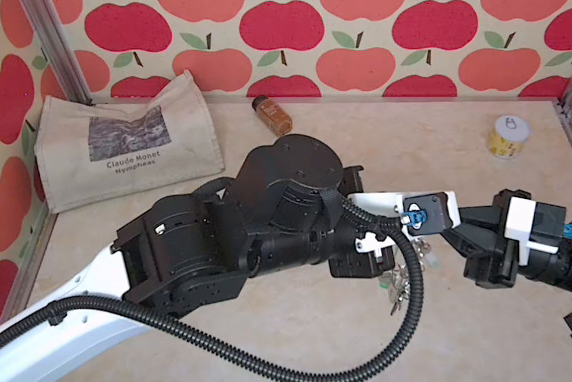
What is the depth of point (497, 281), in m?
0.52
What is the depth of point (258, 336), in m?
0.88
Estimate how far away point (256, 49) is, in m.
1.19
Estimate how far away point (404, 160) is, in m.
1.13
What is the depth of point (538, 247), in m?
0.46
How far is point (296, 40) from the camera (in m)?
1.16
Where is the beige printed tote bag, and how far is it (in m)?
(86, 155), 1.036 m
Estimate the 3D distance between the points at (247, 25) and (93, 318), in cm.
85.0
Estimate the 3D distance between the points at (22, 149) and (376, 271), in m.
0.86
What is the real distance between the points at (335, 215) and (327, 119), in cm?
77.4
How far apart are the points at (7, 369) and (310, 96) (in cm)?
94.7
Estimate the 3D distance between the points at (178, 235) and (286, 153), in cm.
10.0
